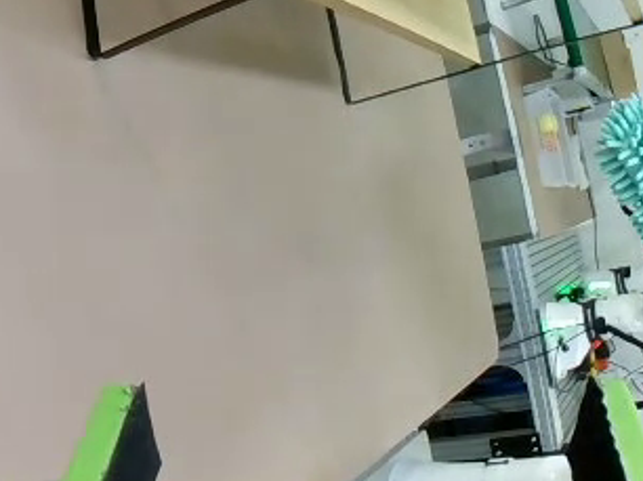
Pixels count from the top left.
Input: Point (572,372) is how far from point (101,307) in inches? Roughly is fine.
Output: 76 inches
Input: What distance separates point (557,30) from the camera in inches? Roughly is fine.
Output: 106 inches
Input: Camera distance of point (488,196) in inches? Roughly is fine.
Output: 92 inches
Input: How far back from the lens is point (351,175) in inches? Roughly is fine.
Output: 33 inches
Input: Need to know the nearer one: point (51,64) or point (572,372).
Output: point (51,64)
